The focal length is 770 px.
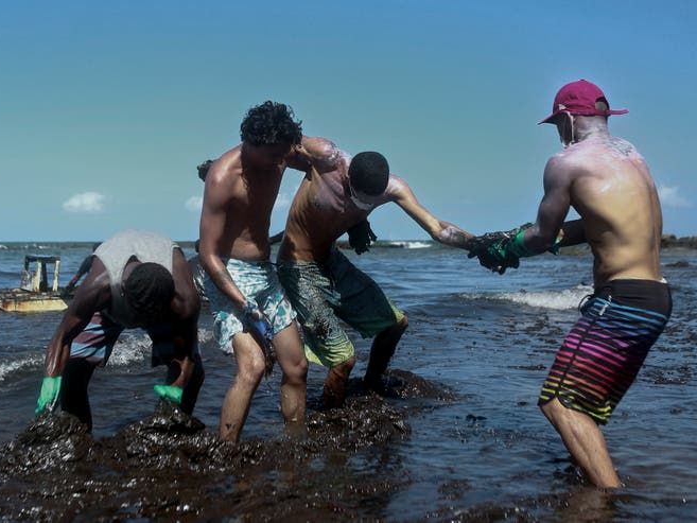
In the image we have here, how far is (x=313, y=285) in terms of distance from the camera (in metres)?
5.24

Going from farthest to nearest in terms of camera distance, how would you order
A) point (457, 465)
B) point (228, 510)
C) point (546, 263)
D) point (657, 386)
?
1. point (546, 263)
2. point (657, 386)
3. point (457, 465)
4. point (228, 510)

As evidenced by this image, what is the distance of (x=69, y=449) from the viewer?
13.7 feet

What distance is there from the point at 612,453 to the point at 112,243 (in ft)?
10.2

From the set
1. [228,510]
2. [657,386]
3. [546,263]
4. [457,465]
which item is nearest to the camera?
[228,510]

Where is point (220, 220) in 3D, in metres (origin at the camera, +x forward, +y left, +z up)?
(4.36, 0.72, 0.23)

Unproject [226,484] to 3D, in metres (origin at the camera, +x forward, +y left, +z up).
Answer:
(3.96, 0.63, -1.14)

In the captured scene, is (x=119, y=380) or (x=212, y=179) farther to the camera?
(x=119, y=380)

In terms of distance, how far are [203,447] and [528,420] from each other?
2312 millimetres

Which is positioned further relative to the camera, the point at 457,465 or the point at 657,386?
the point at 657,386

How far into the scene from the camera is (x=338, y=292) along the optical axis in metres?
5.41

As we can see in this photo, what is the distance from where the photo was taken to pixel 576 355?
368 cm

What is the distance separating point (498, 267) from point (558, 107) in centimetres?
116

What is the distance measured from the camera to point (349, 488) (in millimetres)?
3903

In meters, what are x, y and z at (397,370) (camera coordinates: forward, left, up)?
(6.61, -0.42, -0.94)

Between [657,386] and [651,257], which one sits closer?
[651,257]

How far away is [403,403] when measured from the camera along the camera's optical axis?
19.3ft

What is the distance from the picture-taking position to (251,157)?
14.4 ft

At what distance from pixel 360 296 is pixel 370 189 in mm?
970

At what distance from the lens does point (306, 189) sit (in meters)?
5.12

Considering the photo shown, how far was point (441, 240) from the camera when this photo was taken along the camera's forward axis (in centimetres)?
505

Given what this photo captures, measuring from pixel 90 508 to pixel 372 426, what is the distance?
1.90m

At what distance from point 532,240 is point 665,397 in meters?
2.66
